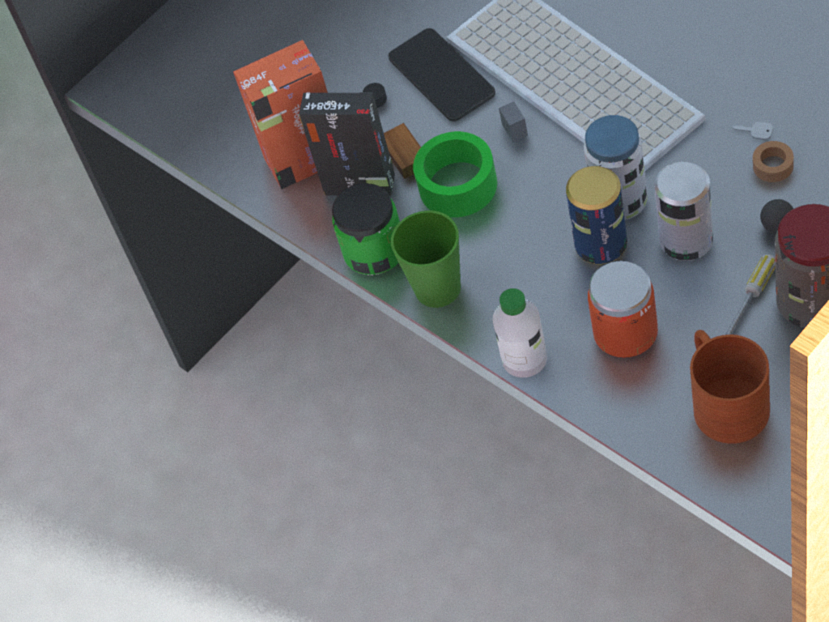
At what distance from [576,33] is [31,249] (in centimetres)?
129.8

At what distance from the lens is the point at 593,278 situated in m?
2.353

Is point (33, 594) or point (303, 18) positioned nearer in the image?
point (303, 18)

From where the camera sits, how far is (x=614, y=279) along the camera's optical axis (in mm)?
2348

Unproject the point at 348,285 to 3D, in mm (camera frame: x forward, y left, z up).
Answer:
(2550, 84, 32)

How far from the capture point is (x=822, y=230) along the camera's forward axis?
228.9 centimetres

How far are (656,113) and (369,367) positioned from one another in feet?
2.953

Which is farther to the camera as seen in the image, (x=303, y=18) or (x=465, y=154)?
(x=303, y=18)

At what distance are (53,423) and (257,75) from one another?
1059 mm

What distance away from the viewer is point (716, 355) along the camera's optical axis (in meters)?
2.316

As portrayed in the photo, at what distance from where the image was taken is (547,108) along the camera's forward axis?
262.1cm

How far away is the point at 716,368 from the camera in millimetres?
2339

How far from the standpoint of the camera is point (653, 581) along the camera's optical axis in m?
3.023

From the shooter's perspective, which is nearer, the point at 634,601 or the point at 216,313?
the point at 634,601

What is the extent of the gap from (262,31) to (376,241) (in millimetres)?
475

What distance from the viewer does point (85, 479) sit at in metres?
3.287

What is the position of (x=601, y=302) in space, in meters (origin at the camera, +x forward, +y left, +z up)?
(2.332, -0.218, 0.010)
